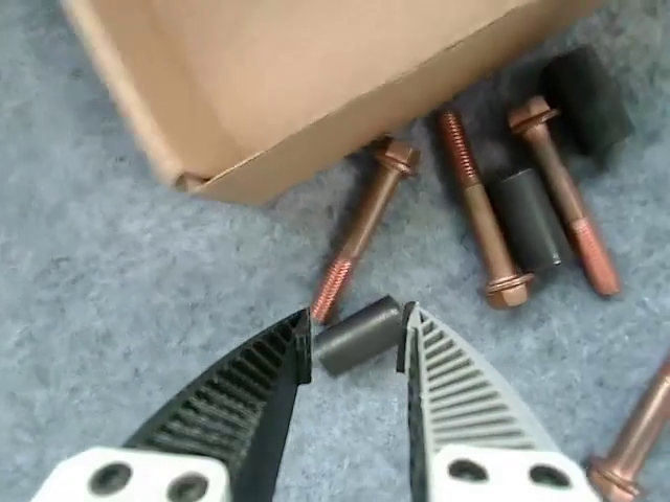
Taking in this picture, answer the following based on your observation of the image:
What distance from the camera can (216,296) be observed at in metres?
0.18

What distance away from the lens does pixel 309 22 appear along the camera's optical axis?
0.18m

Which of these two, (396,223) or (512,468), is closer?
(512,468)

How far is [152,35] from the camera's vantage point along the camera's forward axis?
0.545 ft

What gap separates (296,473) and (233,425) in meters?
0.11

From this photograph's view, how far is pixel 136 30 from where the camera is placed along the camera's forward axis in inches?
5.95

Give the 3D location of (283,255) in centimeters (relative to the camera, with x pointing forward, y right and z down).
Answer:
(18.1, -2.0, 0.2)

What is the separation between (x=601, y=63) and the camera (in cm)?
15.3

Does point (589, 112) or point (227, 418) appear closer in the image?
point (227, 418)

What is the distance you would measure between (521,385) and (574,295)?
0.121ft

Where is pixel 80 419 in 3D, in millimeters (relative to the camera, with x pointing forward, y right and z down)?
(195, -105, 70)

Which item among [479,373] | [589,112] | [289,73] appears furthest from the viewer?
[289,73]

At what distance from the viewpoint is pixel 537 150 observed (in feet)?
0.52

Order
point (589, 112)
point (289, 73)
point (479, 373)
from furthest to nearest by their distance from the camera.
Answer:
point (289, 73) → point (589, 112) → point (479, 373)

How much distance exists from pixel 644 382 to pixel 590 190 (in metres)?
0.07

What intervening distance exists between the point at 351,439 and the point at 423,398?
95 millimetres

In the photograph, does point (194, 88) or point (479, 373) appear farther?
point (194, 88)

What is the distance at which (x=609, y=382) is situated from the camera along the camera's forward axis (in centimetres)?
16.5

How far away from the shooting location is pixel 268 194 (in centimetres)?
16.6

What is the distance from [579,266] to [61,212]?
0.20 meters

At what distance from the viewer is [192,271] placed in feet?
0.61

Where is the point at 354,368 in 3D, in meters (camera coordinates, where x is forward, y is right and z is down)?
(0.178, 0.007, 0.044)

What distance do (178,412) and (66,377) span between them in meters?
0.14
